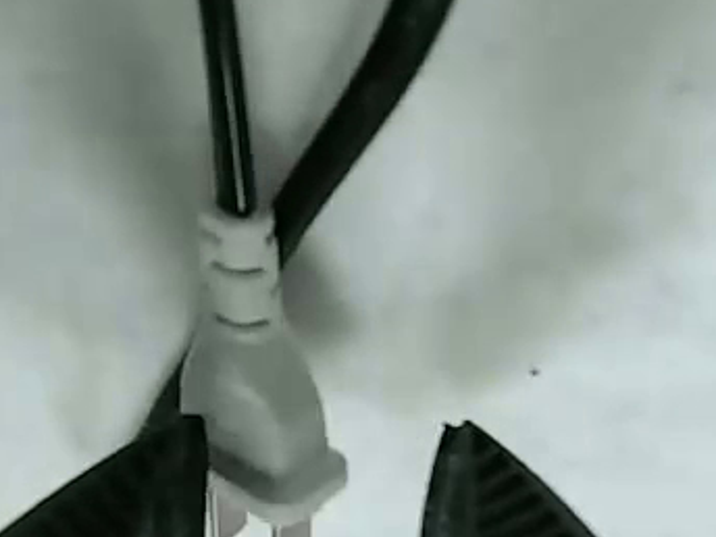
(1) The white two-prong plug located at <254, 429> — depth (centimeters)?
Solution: 11.7 cm
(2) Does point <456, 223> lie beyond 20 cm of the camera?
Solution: no
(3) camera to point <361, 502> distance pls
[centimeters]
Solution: 15.2 cm
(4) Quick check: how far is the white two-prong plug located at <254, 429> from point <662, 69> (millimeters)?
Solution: 61 mm
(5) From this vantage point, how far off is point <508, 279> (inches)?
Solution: 4.6 in
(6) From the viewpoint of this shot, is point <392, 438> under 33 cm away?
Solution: yes
